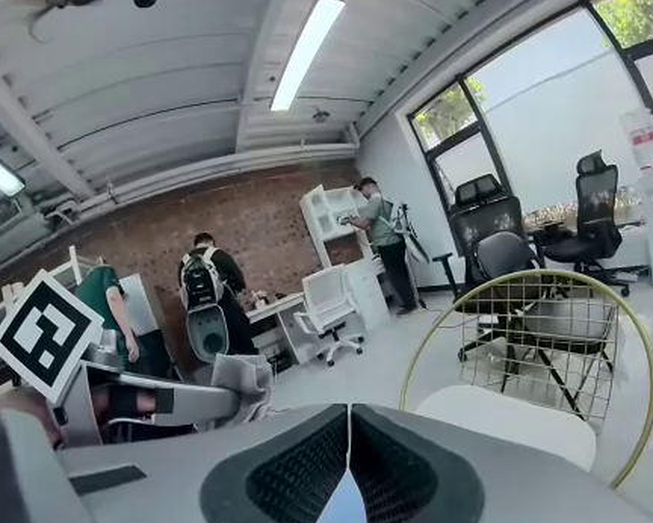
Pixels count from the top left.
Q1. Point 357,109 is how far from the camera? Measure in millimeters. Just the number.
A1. 3029

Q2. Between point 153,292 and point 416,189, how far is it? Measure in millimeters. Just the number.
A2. 3513

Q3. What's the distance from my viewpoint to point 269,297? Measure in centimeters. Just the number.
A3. 275.6

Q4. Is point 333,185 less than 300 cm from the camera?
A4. no

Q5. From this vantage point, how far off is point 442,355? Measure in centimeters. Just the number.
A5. 142.9

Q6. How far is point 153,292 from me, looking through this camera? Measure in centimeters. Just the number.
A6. 230.4

